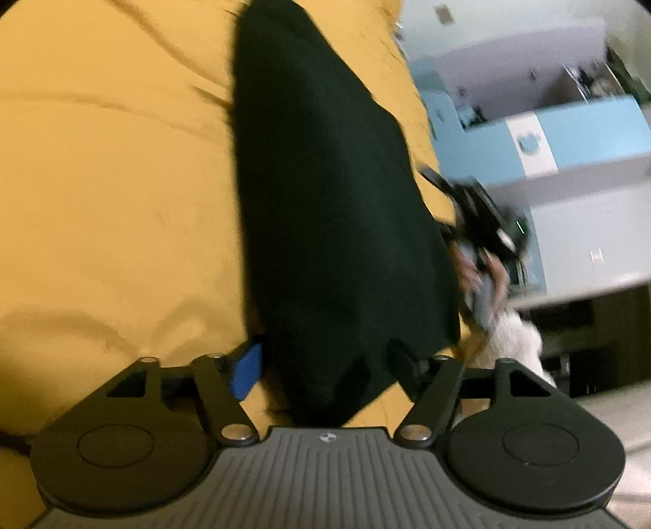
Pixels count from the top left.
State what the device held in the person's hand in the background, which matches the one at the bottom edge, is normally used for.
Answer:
Gripping and picking things up
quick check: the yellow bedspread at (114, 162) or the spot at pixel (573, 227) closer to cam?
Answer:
yellow bedspread at (114, 162)
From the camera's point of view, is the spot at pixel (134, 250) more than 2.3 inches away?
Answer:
yes
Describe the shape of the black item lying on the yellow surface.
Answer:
It is long and roughly rectangular, with slightly uneven edges.
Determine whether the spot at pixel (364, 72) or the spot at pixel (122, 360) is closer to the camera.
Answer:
spot at pixel (122, 360)
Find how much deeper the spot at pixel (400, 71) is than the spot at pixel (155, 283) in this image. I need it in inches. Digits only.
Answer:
21.0
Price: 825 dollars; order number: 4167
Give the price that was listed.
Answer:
The listed price is 825 dollars.
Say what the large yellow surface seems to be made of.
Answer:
Fabric
